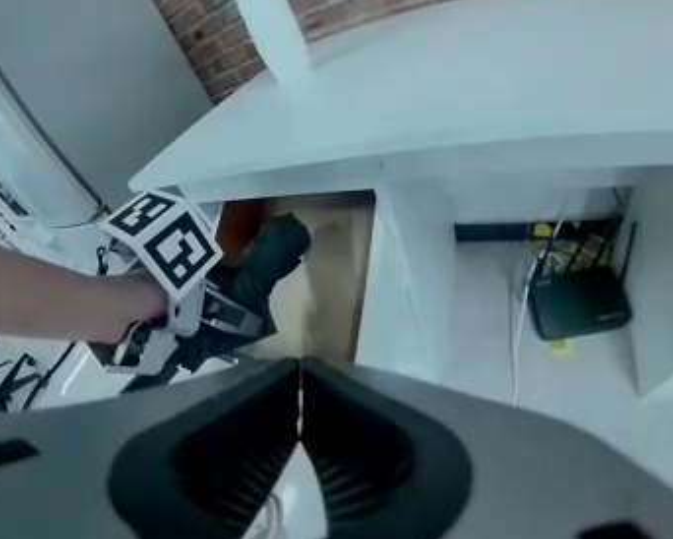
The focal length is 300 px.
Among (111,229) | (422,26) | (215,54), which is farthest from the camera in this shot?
(215,54)

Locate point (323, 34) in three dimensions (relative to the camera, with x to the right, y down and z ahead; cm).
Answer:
(-2.0, -59.9, 61.5)

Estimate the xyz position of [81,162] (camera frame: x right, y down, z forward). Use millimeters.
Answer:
(-555, -213, 483)

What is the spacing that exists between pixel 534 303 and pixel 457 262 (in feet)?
0.915

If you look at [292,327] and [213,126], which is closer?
[213,126]

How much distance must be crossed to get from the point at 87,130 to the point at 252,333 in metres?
0.607

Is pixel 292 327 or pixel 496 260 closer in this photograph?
pixel 292 327

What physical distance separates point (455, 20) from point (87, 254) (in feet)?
3.425

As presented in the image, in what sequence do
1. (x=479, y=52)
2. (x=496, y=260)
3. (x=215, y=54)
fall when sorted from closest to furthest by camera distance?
(x=479, y=52)
(x=215, y=54)
(x=496, y=260)

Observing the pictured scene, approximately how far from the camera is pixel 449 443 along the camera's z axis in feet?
0.203

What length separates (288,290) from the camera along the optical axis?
1.637 ft

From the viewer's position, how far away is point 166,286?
0.222 metres

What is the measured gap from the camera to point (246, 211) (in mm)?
528

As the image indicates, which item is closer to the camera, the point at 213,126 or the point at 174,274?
the point at 174,274

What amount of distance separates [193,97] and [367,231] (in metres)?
0.713

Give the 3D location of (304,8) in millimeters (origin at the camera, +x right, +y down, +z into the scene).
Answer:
(-68, -649, 566)

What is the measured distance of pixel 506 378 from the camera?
72.6cm

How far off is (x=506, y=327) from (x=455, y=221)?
1.190 ft

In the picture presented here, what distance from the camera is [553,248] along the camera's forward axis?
829mm

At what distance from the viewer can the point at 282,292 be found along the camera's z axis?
1.652ft

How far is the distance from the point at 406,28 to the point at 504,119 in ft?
1.319

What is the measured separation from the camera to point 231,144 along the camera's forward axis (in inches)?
11.73

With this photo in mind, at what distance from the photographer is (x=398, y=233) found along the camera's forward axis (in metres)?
0.347
